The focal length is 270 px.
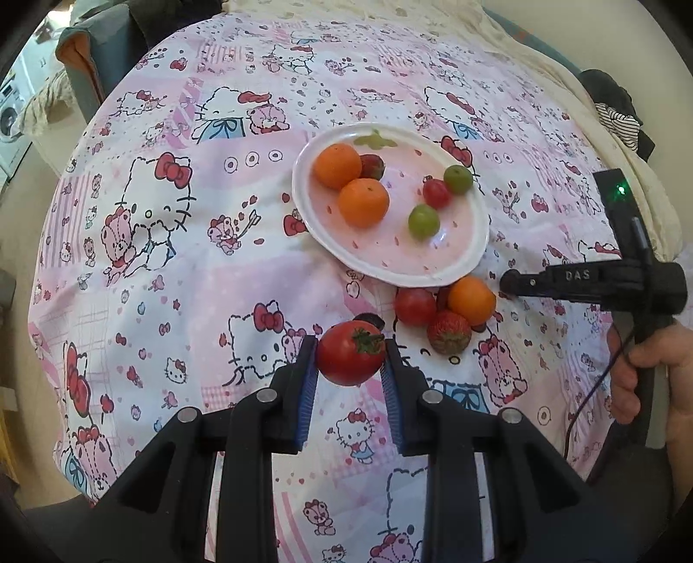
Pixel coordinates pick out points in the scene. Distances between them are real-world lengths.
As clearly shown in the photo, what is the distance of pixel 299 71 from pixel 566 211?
0.46m

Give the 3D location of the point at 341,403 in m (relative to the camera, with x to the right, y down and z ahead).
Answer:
(-0.005, 0.086, 0.168)

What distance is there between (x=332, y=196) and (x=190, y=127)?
0.18m

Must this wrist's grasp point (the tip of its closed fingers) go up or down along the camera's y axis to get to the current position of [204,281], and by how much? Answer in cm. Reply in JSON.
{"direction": "up", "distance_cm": 3.2}

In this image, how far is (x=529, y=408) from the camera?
0.17 meters

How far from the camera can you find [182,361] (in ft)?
0.50

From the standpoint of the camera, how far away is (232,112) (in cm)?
24.1

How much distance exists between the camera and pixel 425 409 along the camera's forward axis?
0.07 meters

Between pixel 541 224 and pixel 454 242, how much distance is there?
0.16 m

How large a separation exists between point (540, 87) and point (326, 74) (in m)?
0.77

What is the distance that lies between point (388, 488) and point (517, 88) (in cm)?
86.5

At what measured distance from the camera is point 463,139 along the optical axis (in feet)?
1.00

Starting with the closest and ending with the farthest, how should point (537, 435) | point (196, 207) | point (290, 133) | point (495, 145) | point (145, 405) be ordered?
point (537, 435), point (145, 405), point (196, 207), point (290, 133), point (495, 145)

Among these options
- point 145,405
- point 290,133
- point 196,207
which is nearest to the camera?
point 145,405

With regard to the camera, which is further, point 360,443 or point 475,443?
point 360,443

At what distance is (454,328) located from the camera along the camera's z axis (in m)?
0.18

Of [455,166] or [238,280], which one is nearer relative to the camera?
[238,280]

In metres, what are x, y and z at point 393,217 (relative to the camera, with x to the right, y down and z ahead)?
(0.044, -0.059, 0.253)

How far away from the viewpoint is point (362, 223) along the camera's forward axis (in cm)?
22.4

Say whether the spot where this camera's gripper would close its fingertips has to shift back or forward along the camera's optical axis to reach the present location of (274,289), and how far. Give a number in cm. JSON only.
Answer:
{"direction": "forward", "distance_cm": 5.6}

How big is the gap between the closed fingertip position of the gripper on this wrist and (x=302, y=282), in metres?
0.08

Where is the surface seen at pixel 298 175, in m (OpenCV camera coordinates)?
(-0.043, -0.089, 0.219)

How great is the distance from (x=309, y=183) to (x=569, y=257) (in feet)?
1.12

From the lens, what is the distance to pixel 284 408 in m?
0.07

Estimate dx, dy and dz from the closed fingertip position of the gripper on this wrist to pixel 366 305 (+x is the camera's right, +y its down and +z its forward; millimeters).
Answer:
(14, -13, 76)

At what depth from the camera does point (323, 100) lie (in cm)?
29.0

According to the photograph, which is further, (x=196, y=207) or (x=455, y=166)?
(x=455, y=166)
